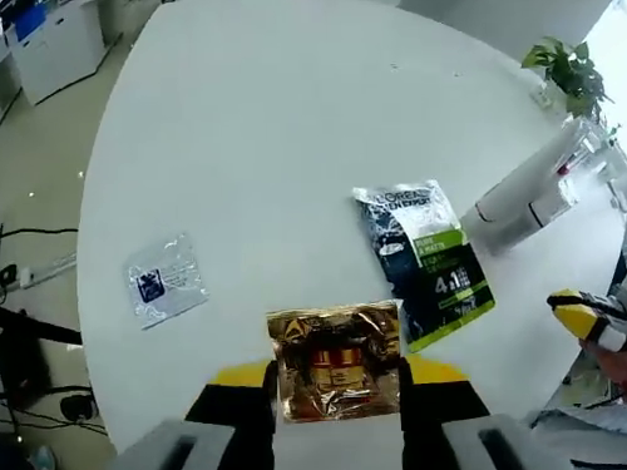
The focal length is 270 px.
### depth check: the black-and-green sachet at [424, 261] beyond the spot at [519, 49]? Return JSON.
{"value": false}

### Is the white tube at [519, 188] more remote from the camera than the white table at [271, 110]? Return JSON.
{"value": false}

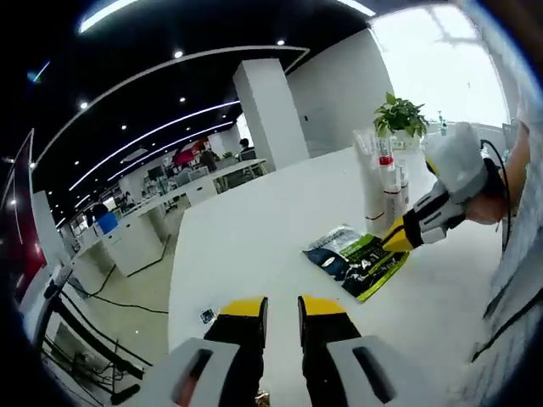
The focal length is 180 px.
### depth check: the white table at [254, 254] beyond the tall white tube at [367, 182]? Return JSON.
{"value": true}

### Is the spot at [310, 97] more remote from the camera than the spot at [222, 271]? Return JSON.
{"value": true}

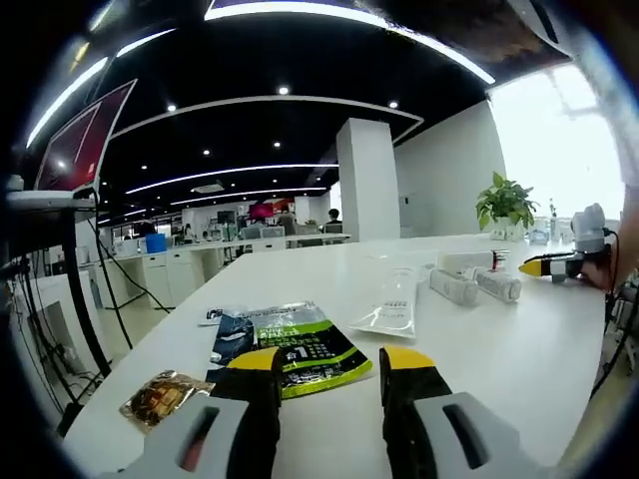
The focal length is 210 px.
### depth check: the tube at [464, 261] beyond the pillar at [367, 180]? Return JSON.
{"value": false}

### Is the spot at [282, 149] more remote from the camera than the spot at [241, 199]? Return JSON.
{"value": false}

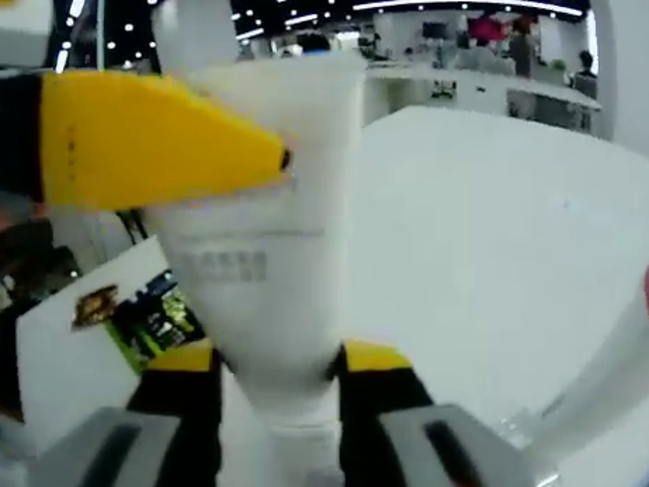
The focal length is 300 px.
### depth check: the table at [503, 230] beyond the white tube at [264, 216]? Return JSON.
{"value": true}

### Is the spot at [256, 324] more remote from the camera than the spot at [87, 374]? Return JSON.
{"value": false}

